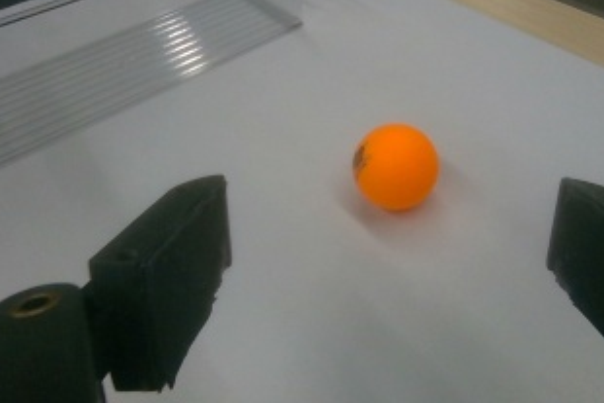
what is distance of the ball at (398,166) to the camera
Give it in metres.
0.189 metres
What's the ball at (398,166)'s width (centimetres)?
3.9 centimetres
